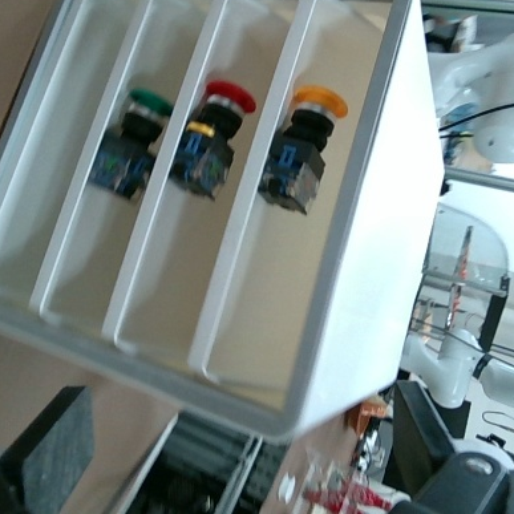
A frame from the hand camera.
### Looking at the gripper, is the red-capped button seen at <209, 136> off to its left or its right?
My answer: left.

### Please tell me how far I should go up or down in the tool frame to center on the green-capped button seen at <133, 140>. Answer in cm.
The gripper should go 8.8 cm up.

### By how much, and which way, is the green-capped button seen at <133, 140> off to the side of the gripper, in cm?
9.6 cm left, approximately.

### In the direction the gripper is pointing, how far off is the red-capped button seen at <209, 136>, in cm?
18.9 cm.

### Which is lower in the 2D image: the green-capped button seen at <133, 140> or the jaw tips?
In the 2D image, the jaw tips appear lower than the green-capped button seen at <133, 140>.

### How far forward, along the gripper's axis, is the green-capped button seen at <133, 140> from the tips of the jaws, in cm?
Looks like 22.1 cm.

